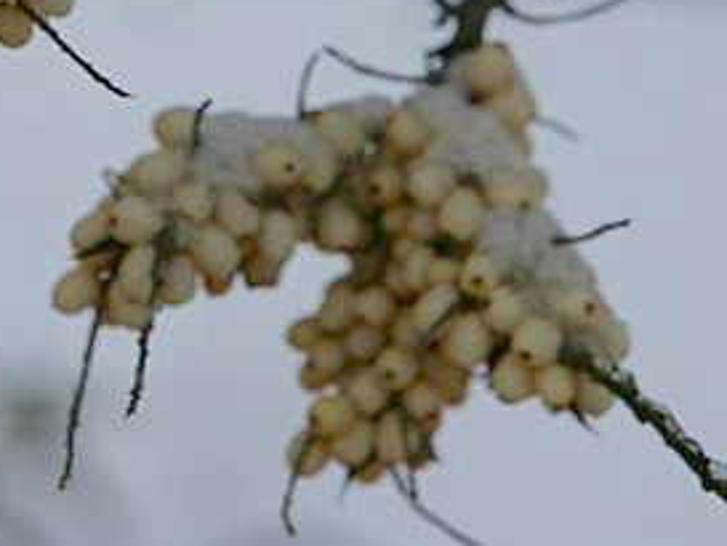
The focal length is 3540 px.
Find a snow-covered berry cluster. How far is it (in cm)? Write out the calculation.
Position in the image: (395, 243)
Edge pixels: (102, 201), (624, 328)
Size in the image = √((624 - 102)² + (328 - 201)²) = 537 px
True size ≈ 7.8 cm
Distance from the camera = focal length · true size / size in the image = 3540 · 7.8 / 537 = 51.4 cm
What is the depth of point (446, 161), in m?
0.516
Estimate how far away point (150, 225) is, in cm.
50.4
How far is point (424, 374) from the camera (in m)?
0.519
